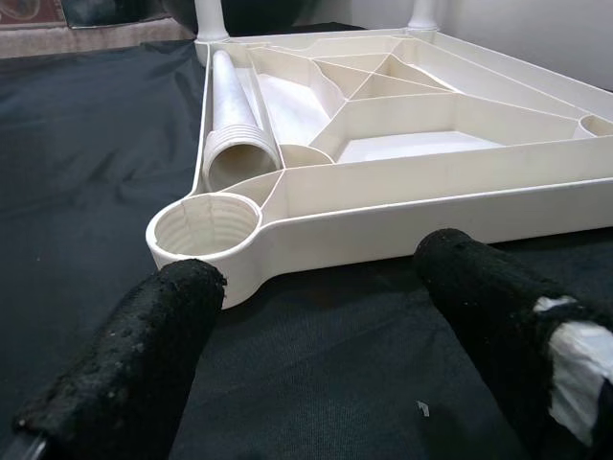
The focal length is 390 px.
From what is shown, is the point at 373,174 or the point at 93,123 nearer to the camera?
the point at 373,174

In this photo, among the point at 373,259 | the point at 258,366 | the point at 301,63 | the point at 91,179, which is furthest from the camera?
the point at 301,63

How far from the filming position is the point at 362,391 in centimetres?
15.0

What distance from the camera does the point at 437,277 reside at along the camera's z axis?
0.095 meters

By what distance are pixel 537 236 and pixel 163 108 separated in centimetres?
38.1

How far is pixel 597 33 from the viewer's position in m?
0.472

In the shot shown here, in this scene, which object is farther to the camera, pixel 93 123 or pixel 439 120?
pixel 93 123

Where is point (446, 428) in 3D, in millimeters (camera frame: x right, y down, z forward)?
(47, 71, 137)

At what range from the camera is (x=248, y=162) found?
0.234 m

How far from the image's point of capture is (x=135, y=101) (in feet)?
1.480

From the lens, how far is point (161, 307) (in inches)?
2.87

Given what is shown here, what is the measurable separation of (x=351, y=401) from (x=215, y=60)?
0.459m

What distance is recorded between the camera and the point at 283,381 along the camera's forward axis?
0.506 ft

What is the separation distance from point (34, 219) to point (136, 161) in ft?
0.298

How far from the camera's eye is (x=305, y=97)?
0.431 meters

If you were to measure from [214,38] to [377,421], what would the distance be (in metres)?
0.567

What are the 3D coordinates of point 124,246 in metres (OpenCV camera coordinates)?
(-0.110, 0.011, 0.228)

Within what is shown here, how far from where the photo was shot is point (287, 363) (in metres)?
0.161

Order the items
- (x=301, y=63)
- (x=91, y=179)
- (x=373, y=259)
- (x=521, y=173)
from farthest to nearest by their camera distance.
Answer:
(x=301, y=63), (x=91, y=179), (x=521, y=173), (x=373, y=259)

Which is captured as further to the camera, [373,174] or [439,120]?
[439,120]

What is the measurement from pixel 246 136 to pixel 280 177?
0.117 feet

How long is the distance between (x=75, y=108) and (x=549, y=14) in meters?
0.598

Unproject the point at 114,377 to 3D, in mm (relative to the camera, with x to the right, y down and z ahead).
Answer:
(-30, 22, 58)
